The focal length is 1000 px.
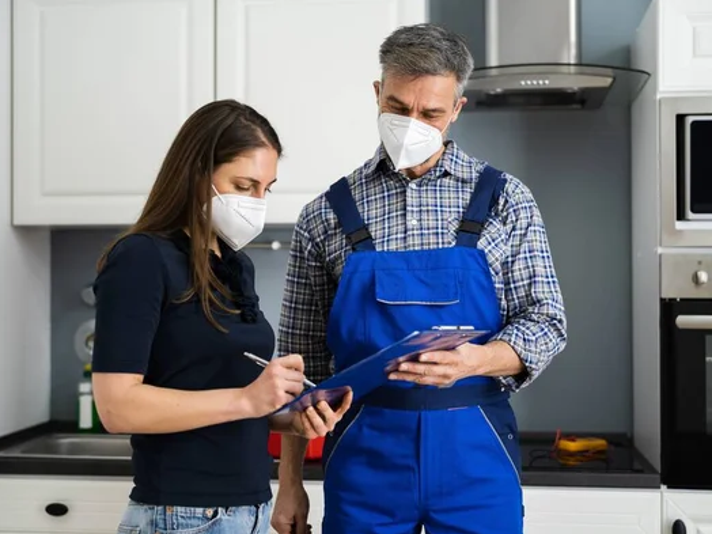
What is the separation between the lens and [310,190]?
8.76 ft

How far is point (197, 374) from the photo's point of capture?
54.2 inches

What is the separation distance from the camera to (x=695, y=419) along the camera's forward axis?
94.8 inches

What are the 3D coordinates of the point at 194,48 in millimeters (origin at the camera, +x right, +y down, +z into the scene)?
(-433, -589, 2684)

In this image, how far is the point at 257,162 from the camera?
148 centimetres

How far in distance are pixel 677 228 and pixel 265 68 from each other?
114cm

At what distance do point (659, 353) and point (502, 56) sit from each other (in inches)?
34.0

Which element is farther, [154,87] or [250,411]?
[154,87]

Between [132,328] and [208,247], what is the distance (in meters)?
0.19

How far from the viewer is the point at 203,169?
1440 millimetres

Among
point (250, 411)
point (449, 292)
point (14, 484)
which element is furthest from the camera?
point (14, 484)

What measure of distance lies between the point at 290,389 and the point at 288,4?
5.17 feet

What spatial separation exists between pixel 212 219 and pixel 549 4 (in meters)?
1.47

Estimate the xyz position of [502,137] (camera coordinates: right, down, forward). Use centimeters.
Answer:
(43, -38, 295)

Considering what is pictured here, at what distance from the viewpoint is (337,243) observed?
174 cm

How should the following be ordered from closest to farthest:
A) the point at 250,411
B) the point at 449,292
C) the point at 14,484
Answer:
the point at 250,411, the point at 449,292, the point at 14,484

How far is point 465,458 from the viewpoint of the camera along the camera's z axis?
1603 mm

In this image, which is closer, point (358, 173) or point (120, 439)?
point (358, 173)

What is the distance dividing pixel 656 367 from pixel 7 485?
1.66m

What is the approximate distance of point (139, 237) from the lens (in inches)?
53.6

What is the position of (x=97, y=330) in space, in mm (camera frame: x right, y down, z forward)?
(-340, 84, 1307)

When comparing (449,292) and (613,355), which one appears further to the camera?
(613,355)

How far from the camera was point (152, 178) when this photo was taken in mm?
2732
